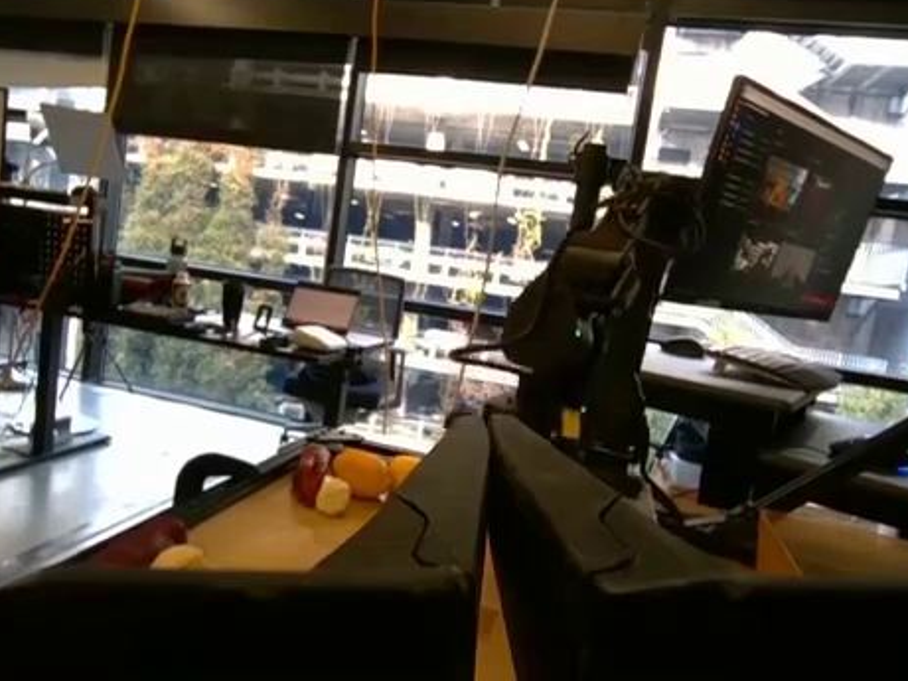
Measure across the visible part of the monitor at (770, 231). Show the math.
True size: about 34.3 cm
Edges: (742, 308), (815, 114)
Size in the image = sqrt((815 - 742)^2 + (308 - 114)^2) = 207 px
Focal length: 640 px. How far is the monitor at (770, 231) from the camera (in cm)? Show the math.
Depth = focal length * true size / size in the image = 640 * 34.3 / 207 = 106.0 cm
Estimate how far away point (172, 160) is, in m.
3.556
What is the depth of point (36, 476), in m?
2.664
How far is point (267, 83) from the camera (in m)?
3.419
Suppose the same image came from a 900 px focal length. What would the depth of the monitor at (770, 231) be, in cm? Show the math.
Depth = focal length * true size / size in the image = 900 * 34.3 / 207 = 149.1 cm
